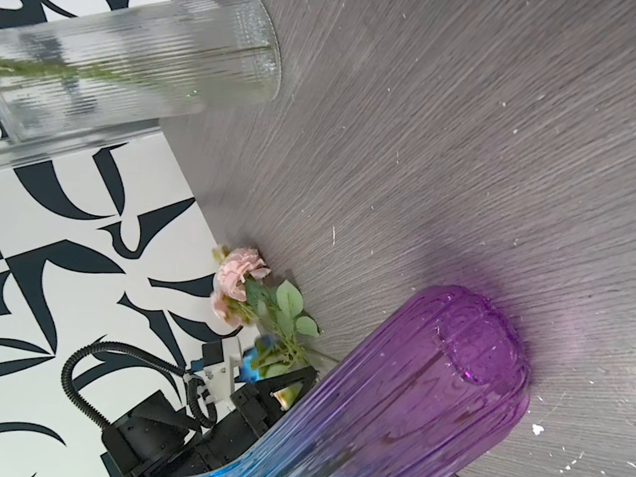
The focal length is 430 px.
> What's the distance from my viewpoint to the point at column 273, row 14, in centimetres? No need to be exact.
38 centimetres
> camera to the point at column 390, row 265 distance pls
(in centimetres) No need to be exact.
36 centimetres
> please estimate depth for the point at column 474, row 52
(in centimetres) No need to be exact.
22 centimetres
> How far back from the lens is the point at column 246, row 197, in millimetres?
604 millimetres
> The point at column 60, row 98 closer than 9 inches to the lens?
no
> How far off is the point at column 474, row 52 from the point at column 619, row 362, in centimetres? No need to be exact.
17 centimetres
